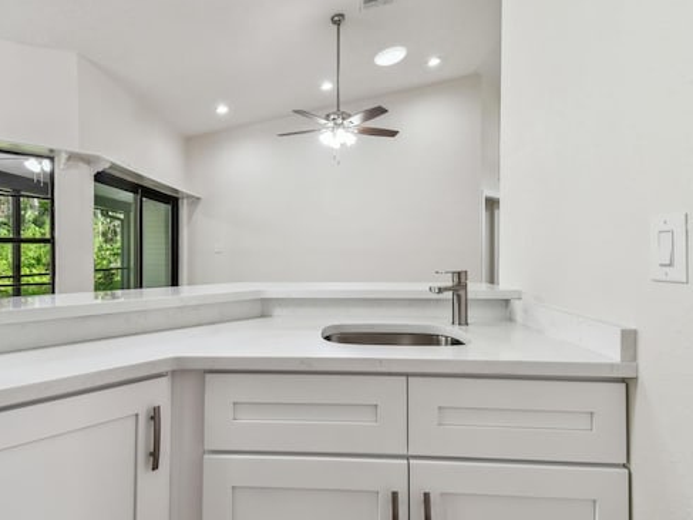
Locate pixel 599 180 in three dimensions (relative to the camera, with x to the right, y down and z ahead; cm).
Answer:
(57, -18, 92)

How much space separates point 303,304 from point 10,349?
86 centimetres

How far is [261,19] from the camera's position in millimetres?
2690

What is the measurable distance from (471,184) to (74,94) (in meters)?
4.03

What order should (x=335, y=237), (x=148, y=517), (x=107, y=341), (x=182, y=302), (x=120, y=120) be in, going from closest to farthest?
(x=148, y=517) → (x=107, y=341) → (x=182, y=302) → (x=120, y=120) → (x=335, y=237)

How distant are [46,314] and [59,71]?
2496 mm

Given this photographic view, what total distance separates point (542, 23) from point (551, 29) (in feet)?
0.26

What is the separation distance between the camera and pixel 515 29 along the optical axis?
1499 mm

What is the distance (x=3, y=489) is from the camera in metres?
0.62

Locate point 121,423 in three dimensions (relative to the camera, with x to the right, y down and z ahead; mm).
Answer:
(-464, 336, 765)

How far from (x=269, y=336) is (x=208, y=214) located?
13.4ft

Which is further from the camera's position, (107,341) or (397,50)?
(397,50)

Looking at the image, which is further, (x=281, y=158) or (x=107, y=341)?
(x=281, y=158)

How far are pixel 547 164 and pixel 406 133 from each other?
12.5ft

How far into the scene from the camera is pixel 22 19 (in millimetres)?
2211

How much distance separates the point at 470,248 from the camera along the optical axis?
4722 mm

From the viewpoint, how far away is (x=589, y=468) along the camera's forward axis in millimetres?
857

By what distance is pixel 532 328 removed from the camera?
1.24 meters

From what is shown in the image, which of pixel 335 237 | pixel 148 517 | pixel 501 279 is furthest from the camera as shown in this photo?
pixel 335 237

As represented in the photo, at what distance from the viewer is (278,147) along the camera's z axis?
15.6ft

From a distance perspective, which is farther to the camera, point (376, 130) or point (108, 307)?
point (376, 130)

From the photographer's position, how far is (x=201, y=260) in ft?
15.6

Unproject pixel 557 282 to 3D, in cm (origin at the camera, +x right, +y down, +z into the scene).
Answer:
(59, 6, 115)
